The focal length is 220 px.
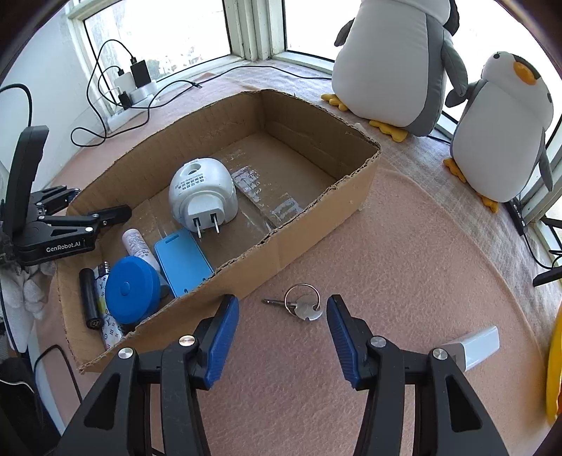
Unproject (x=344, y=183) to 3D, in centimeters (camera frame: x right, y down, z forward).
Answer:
(3.5, -3.4, 11.5)

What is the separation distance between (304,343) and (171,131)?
0.741ft

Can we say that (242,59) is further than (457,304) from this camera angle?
Yes

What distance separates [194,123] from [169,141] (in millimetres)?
32

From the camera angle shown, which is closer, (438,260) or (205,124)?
(438,260)

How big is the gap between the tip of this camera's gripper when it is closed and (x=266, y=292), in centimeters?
3.0

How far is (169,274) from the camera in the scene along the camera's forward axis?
0.501 ft

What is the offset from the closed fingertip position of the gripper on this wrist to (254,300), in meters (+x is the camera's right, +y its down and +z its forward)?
(-0.021, 0.005, 0.026)

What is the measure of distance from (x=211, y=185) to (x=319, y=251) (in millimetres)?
96

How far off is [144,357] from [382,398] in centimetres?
8.8

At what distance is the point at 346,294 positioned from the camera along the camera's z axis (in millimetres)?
153

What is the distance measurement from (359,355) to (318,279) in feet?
0.301

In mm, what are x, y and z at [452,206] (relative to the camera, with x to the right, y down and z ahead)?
(194, -43, 188)

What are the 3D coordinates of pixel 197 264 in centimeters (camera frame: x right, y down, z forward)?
(-6.5, 1.5, 15.9)

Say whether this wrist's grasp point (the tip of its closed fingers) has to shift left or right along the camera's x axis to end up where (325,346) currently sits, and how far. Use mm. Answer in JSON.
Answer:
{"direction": "right", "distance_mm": 29}

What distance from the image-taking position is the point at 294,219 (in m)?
0.107

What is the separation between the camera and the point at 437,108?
187 mm

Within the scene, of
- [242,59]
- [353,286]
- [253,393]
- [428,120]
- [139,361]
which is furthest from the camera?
[242,59]

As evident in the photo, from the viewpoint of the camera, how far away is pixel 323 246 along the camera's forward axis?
17.2 centimetres

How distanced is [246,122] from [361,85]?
0.545 feet

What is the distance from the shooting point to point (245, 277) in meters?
0.120

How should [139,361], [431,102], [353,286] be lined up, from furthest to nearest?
[431,102] > [353,286] > [139,361]

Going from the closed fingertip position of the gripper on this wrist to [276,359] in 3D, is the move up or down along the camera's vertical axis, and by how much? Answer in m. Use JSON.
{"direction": "down", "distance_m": 0.043}

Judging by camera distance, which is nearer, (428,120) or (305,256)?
(305,256)

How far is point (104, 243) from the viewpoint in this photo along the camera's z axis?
18.2 cm

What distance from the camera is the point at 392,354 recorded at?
0.219ft

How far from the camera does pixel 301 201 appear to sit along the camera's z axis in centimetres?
18.7
